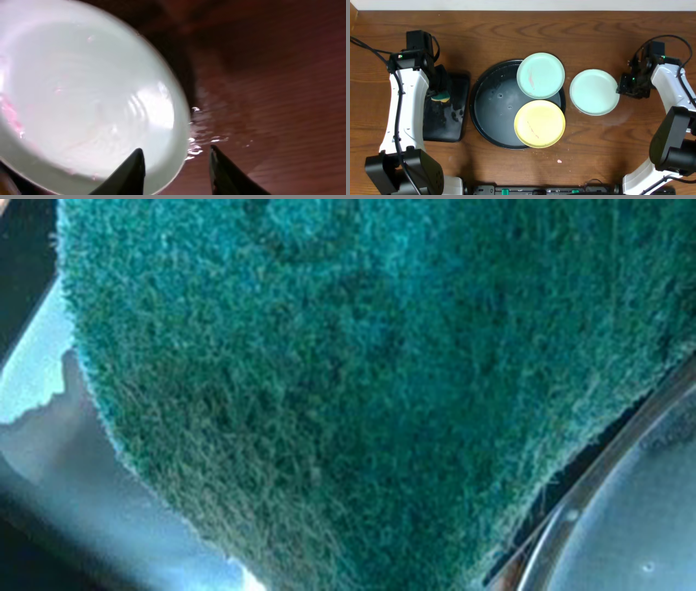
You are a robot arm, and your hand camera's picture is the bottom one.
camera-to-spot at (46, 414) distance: 26.7 centimetres
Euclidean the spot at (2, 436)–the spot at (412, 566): 24.6 centimetres
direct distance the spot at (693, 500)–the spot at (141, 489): 20.0 centimetres
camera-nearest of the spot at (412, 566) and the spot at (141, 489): the spot at (412, 566)
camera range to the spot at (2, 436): 27.1 centimetres
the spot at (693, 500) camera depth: 24.7 centimetres
